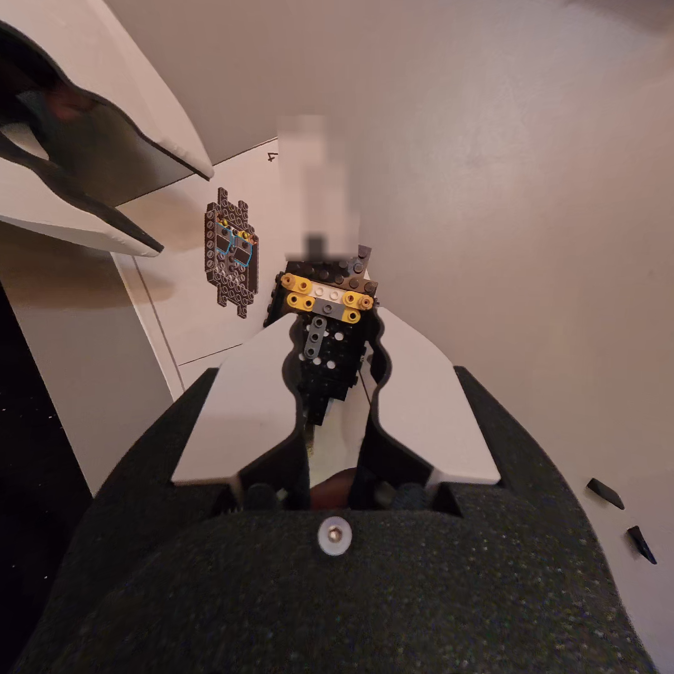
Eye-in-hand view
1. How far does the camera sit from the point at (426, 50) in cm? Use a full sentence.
The distance from the camera to the point at (426, 50) is 14.4 centimetres.
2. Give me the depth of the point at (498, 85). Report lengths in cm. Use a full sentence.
The depth of the point at (498, 85) is 14.3 centimetres.
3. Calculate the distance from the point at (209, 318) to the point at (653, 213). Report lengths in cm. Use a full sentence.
The straight-line distance between the point at (209, 318) and the point at (653, 213) is 23.8 centimetres.
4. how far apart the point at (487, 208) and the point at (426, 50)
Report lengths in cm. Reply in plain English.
Straight-line distance, the point at (487, 208) to the point at (426, 50): 8.4 centimetres.
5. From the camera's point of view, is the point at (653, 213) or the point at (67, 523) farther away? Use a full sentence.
Of the point at (67, 523) and the point at (653, 213), the one farther from the camera is the point at (67, 523).
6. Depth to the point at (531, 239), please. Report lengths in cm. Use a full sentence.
The distance between the lens and the point at (531, 239) is 14.9 centimetres.
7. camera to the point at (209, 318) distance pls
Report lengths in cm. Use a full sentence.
The range from the camera to the point at (209, 318) is 16.2 centimetres.
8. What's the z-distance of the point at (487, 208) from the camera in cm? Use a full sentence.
From the look of it, the point at (487, 208) is 14.9 centimetres from the camera.
